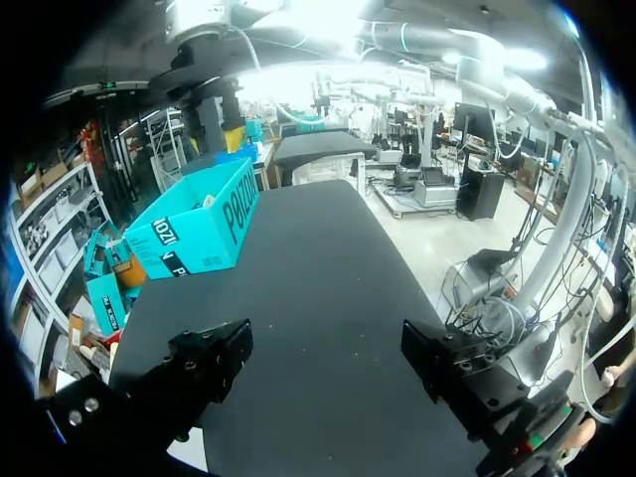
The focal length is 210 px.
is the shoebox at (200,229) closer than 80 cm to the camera Yes.
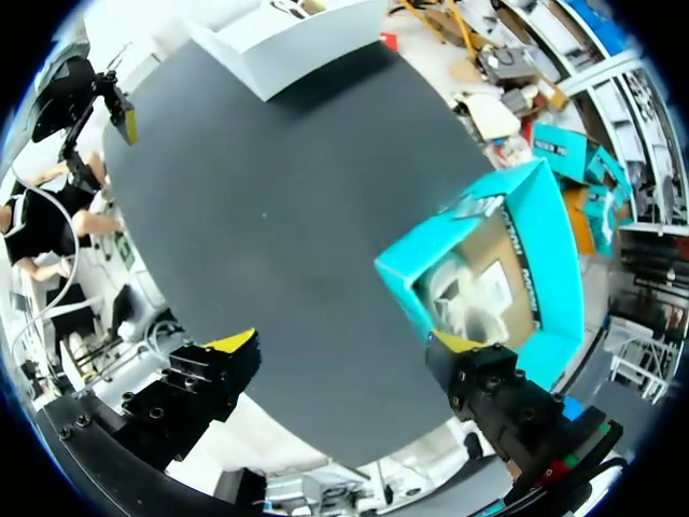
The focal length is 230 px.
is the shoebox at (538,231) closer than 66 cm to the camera Yes.
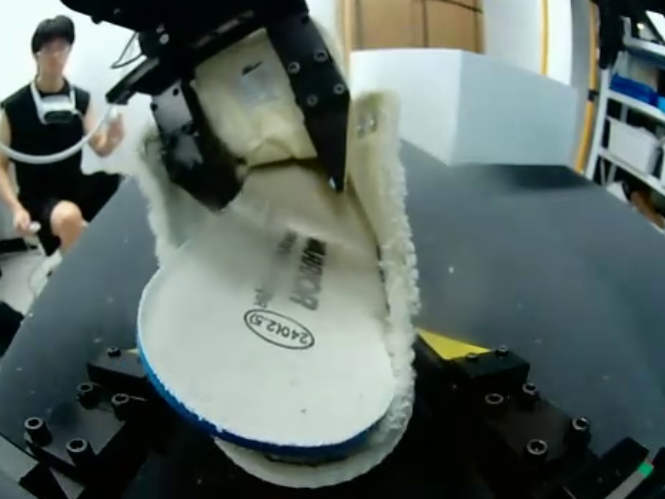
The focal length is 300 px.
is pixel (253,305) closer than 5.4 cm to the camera No.
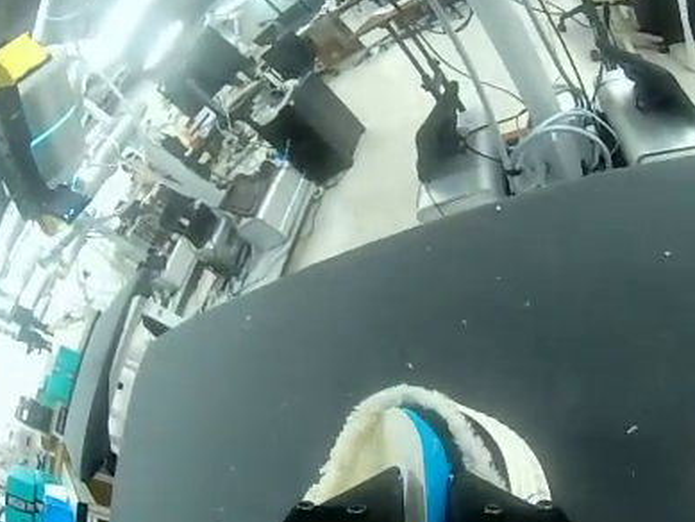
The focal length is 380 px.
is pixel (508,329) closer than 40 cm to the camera Yes.
